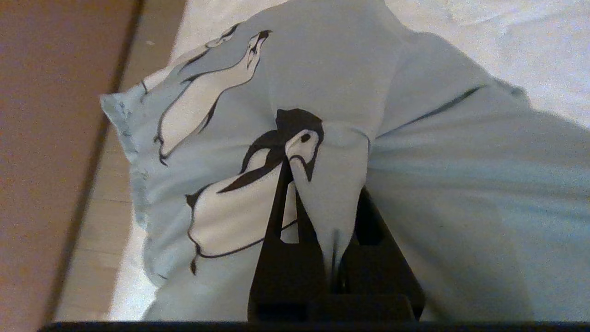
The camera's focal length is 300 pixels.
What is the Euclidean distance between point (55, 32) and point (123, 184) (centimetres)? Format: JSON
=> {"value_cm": 57.2}
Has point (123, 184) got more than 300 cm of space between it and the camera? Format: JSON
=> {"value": false}
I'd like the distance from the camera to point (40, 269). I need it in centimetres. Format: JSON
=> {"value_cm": 103.5}
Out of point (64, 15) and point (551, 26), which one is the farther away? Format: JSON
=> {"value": "point (64, 15)"}
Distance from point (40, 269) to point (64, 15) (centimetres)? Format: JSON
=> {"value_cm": 88.6}
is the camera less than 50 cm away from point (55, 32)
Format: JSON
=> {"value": false}
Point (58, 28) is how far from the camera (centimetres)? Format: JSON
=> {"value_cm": 102.9}
